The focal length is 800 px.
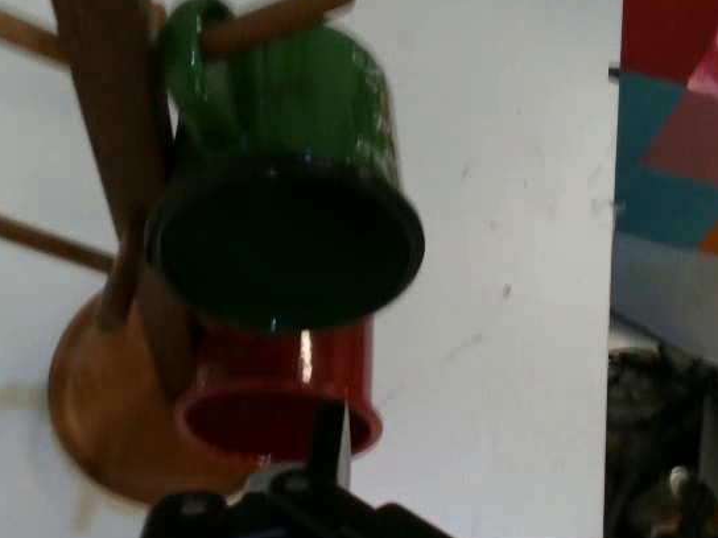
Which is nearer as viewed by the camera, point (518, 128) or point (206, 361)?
point (206, 361)

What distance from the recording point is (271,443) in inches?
16.23

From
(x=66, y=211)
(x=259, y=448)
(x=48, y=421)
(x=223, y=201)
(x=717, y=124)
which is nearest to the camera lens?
(x=223, y=201)

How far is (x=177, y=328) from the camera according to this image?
1.175 feet

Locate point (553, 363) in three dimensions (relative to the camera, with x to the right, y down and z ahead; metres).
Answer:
(0.121, 0.059, 0.494)

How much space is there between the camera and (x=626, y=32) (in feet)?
2.929

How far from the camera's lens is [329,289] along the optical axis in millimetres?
290

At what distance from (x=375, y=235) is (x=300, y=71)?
0.203ft

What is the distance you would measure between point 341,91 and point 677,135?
33.80 inches

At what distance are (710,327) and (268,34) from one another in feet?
3.564

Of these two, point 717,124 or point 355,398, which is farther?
point 717,124

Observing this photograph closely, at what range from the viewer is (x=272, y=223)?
0.961ft

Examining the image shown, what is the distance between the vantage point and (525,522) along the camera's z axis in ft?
1.463

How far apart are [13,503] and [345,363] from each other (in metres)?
0.211

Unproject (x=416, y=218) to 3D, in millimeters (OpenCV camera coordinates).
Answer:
(18, -16, 251)

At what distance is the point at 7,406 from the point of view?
45.7cm

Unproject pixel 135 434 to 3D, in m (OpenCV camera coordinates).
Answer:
(-0.121, 0.090, 0.435)

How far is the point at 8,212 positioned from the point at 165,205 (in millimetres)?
322

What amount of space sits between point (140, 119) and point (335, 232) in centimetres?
8.2

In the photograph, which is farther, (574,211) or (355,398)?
(574,211)

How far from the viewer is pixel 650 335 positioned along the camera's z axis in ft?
3.749

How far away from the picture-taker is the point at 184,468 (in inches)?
17.03

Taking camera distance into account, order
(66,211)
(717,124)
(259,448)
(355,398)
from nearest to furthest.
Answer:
(355,398) < (259,448) < (66,211) < (717,124)
